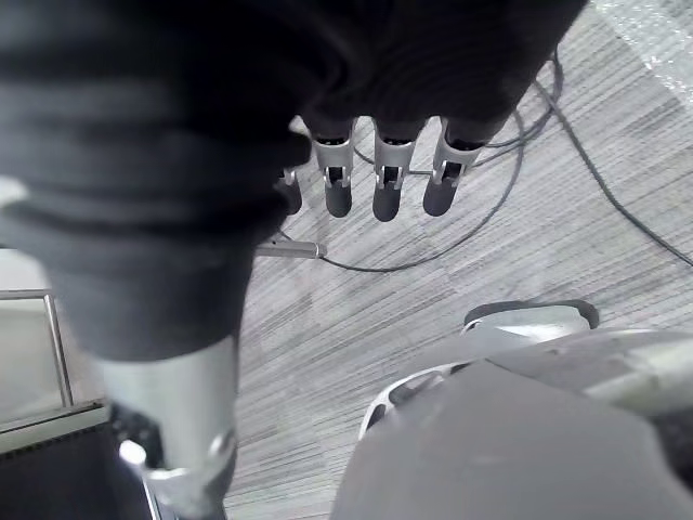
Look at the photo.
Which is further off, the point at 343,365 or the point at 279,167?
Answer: the point at 343,365
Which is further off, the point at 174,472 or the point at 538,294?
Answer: the point at 538,294
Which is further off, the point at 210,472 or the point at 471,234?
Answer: the point at 471,234
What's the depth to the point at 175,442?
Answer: 3.0 inches
